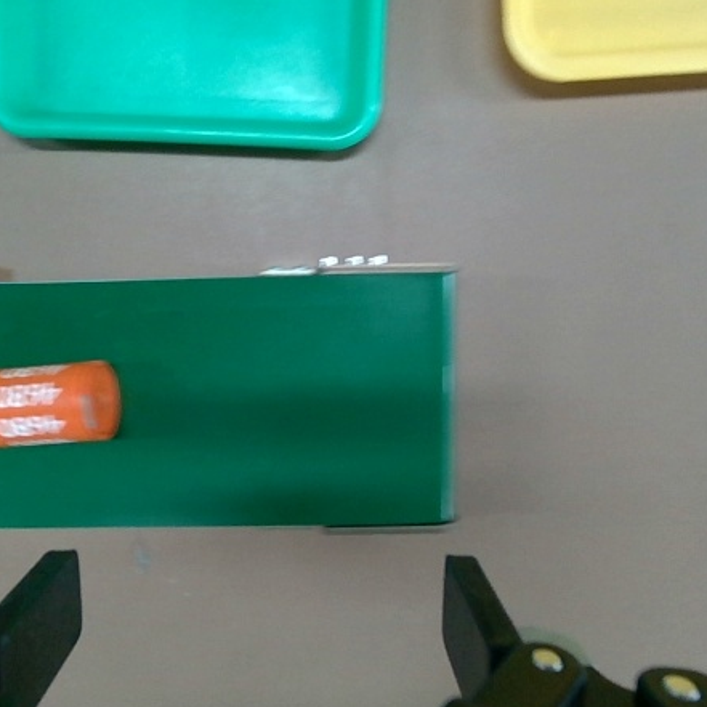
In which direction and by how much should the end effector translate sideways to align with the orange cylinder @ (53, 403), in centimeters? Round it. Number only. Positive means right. -13
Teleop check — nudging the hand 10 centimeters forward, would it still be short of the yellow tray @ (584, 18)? Yes
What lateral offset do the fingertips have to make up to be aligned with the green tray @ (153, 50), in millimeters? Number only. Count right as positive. -90
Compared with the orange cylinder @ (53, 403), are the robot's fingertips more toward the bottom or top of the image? Bottom
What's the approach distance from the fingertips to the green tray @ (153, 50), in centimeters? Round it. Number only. 27
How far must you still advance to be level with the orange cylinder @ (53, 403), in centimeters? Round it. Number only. 18
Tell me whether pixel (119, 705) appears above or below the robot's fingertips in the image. Below
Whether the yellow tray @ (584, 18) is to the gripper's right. Yes
